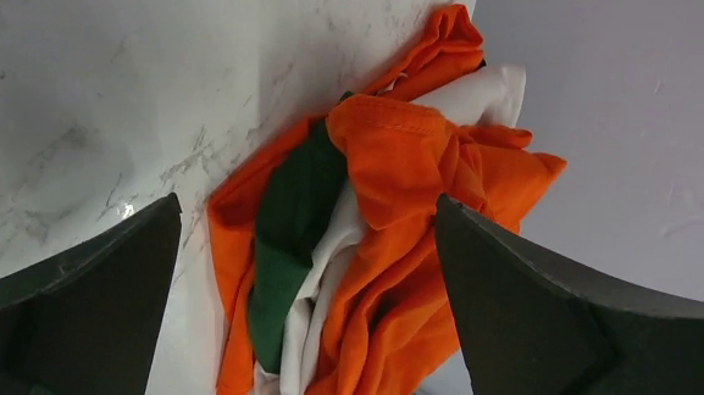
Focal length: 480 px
Q: my fingertips and the cloth near (448, 53): how far apart (meters)? Tell me briefly.
A: I'd put it at 0.192 metres.
